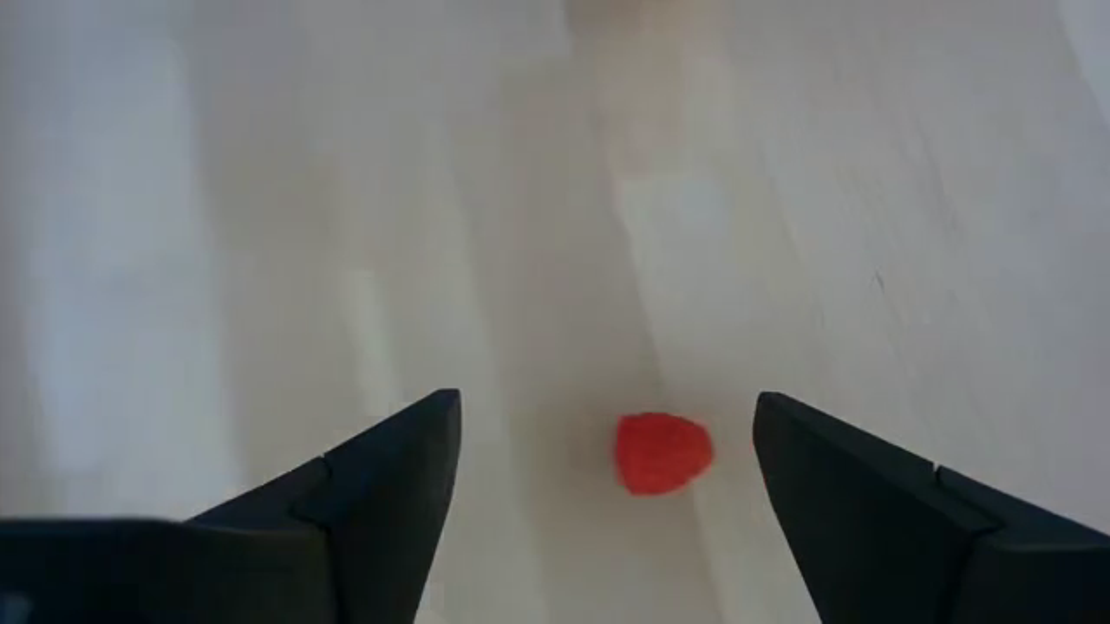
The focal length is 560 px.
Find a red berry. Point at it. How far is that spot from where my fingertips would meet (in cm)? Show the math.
Where the fingertips would meet: at (612, 416), depth ≈ 11.0 cm
Red berry: at (661, 453), depth ≈ 15.3 cm
Ahead = object depth - fingertip depth = 15.3 - 11.0 = 4.3 cm
Right of the fingertips ≈ 1.8 cm
Down from the fingertips ≈ 1.8 cm
Total distance = sqrt(ahead^2 + right^2 + down^2) = sqrt(4.3^2 + 1.8^2 + 1.8^2) = 5.0 cm
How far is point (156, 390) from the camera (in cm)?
19.2
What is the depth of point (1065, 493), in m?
0.151
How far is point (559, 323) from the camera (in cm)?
17.7
